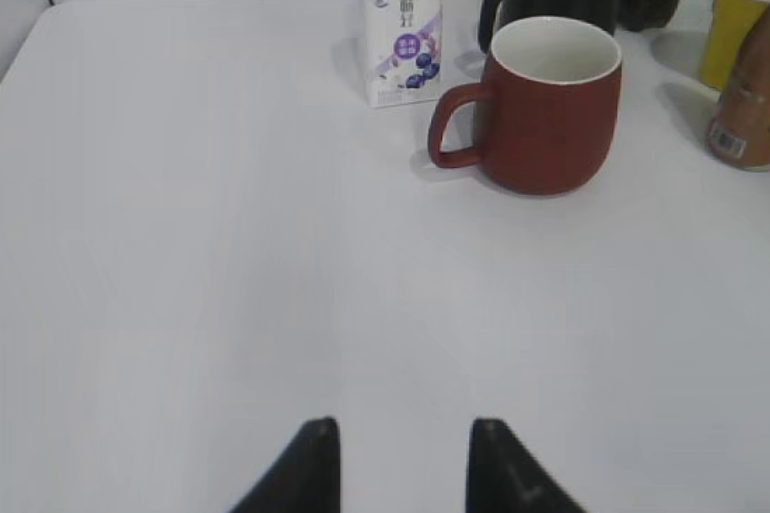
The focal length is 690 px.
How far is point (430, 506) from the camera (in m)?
0.306
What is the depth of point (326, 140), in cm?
49.0
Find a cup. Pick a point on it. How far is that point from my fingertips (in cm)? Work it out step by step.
Where the fingertips would meet: pixel (399, 464), depth: about 12.0 cm
Cup: pixel (546, 96), depth: about 39.0 cm
Ahead = object depth - fingertip depth = 39.0 - 12.0 = 27.0 cm
Right of the fingertips: about 8.8 cm
Down from the fingertips: about -13.7 cm
Distance = sqrt(ahead^2 + right^2 + down^2) = sqrt(27.0^2 + 8.8^2 + (-13.7)^2) = 31.5 cm
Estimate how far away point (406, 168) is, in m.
0.468
